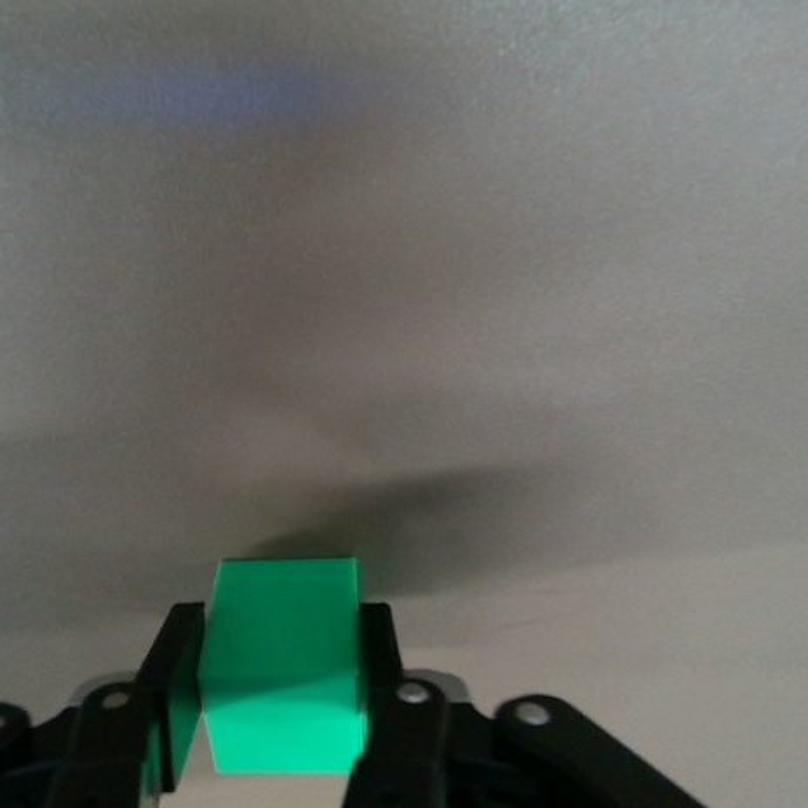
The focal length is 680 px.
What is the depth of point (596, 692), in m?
0.201
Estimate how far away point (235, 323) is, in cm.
14.5
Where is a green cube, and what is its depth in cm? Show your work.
Location: (282, 660)
Opposite edges: (279, 559), (283, 771)
Span in pixels = √((283 − 279)² + (771 − 559)²) = 212 px
Physical span ≈ 4.8 cm
Depth = focal length × physical span / span in pixels = 680 × 4.8 / 212 = 15.4 cm
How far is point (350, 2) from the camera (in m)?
0.115
